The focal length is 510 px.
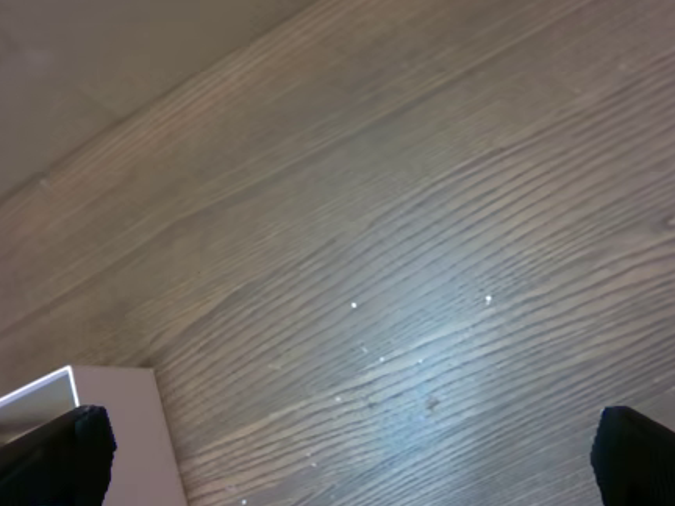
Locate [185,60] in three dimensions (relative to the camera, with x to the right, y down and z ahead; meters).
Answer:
(-0.164, -0.208, 0.545)

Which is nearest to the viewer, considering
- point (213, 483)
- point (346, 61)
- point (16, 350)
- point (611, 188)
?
point (611, 188)

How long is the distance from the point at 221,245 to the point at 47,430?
1.409 feet

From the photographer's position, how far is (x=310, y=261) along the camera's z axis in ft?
1.545

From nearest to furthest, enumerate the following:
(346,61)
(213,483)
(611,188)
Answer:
1. (611,188)
2. (213,483)
3. (346,61)

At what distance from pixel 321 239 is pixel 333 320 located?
7.7 centimetres

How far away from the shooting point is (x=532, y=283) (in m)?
0.408

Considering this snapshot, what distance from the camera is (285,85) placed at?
0.528 meters

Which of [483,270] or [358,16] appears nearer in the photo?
[483,270]

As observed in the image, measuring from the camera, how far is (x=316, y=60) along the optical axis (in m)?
0.525

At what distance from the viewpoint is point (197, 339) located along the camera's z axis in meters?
0.486

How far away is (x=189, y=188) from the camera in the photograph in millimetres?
531

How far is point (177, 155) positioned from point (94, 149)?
0.378 feet

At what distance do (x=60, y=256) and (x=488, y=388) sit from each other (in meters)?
0.467

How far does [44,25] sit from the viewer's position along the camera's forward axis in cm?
44.9

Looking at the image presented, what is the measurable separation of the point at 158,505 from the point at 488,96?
45.2 centimetres

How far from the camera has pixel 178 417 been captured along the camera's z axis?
0.472 meters

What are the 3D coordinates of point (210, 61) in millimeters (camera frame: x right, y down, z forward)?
(-141, -212, 561)

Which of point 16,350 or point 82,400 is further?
point 16,350

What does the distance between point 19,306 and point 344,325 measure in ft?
1.236

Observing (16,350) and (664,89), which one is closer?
(664,89)

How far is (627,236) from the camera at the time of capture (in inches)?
15.51

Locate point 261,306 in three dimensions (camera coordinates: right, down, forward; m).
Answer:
(-0.070, 0.050, 0.475)
